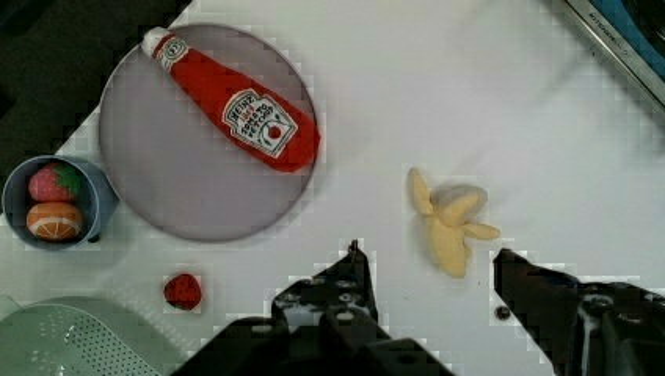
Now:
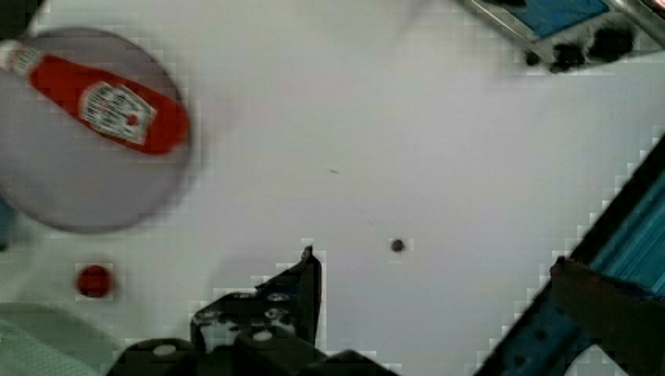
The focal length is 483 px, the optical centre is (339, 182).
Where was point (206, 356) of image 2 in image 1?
on the gripper
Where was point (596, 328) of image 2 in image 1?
on the gripper
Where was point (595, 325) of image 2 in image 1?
on the gripper
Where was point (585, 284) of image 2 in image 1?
on the gripper
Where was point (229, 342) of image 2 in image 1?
on the gripper
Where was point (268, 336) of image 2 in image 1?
on the gripper
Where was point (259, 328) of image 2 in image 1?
on the gripper
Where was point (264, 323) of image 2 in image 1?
on the gripper
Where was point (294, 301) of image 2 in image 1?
on the gripper
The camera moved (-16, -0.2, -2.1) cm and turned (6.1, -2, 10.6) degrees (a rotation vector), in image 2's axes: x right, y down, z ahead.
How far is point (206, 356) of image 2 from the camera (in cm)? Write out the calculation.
In image 1: it moves with the camera, so can't triangulate
Depth by eye ≈ 10.0 cm
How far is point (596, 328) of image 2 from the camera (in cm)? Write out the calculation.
In image 1: it moves with the camera, so can't triangulate
Depth by eye ≈ 14.3 cm
